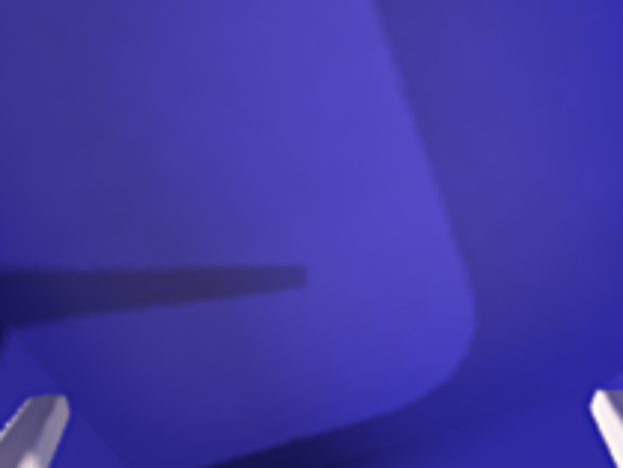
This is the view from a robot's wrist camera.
Would you say the spot at (x=204, y=198) or the spot at (x=210, y=362) is farther from the camera? Answer: The spot at (x=210, y=362)
Tell me the distance from the camera to the tray at (x=254, y=93). Answer: 14.1 centimeters
Estimate, in the real 3D scene, the distance from the spot at (x=582, y=347) to the tray at (x=254, y=93). Answer: 12.6 centimeters
the spot at (x=582, y=347) vs the spot at (x=621, y=43), which is further away Answer: The spot at (x=582, y=347)
How far from the camera would you say the spot at (x=502, y=248) is? Answer: 16.4 centimeters
What's the range from the camera to the spot at (x=418, y=22)? Answer: 13.2 centimeters
